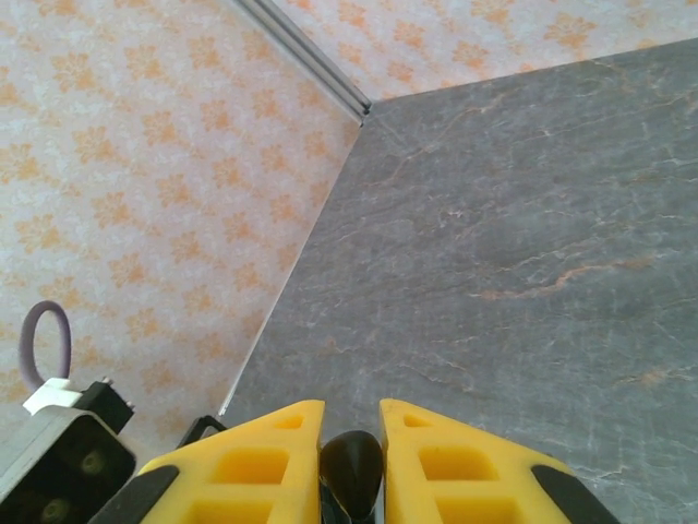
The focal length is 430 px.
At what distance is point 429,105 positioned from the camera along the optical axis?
684 millimetres

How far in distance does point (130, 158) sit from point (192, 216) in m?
0.13

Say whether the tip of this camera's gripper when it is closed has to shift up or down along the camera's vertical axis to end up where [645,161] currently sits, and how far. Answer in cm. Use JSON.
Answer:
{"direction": "up", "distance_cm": 12.9}

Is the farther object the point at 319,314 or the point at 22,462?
the point at 319,314

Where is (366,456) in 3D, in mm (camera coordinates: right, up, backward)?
(3, -43, -91)

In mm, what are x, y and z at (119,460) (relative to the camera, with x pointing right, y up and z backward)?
(-95, -82, -172)

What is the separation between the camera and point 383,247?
2.002 ft

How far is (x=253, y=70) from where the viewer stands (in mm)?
730

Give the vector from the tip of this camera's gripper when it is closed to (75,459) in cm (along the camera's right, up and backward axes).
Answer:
(-10.3, -3.9, -6.3)

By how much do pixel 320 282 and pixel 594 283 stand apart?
39.9cm

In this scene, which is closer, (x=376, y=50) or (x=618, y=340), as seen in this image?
(x=618, y=340)

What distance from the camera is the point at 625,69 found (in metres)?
0.47

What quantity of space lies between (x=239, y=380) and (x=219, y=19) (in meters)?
0.59

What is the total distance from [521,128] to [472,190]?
0.317ft

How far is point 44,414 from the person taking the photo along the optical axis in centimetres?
16.2

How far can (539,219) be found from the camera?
0.46 m

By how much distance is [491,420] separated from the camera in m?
0.40

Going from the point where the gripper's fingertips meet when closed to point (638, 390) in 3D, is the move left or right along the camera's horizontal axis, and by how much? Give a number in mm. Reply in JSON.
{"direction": "right", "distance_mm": 224}

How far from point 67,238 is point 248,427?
0.66 metres

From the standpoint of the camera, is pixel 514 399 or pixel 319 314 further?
pixel 319 314

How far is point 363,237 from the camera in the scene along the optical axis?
2.133 feet

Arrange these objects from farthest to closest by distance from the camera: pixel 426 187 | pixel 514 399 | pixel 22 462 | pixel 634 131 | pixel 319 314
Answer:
pixel 319 314 > pixel 426 187 > pixel 634 131 > pixel 514 399 > pixel 22 462

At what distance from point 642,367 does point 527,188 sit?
22.6 centimetres

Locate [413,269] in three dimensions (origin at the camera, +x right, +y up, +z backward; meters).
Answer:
(0.078, -0.014, -0.552)

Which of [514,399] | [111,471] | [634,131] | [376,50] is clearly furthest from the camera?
[376,50]

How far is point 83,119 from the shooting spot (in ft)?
1.95

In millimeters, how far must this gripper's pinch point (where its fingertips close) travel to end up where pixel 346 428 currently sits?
455
